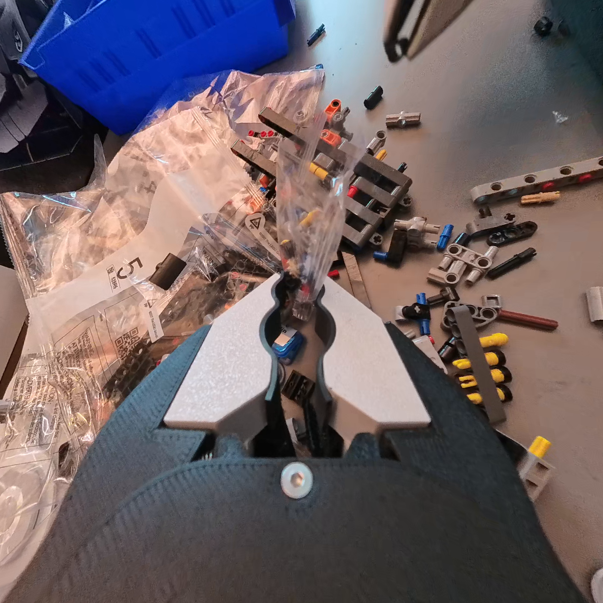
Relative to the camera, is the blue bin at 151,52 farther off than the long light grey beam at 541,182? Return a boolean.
true
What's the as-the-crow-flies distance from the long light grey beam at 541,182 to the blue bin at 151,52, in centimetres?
I'd say 37.8 cm.
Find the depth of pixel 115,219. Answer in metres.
Around 0.212 m.
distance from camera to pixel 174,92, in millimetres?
It's roughly 284 mm from the lens.
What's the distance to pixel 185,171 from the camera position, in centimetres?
Maybe 18.1 cm.
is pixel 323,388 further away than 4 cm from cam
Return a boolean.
true
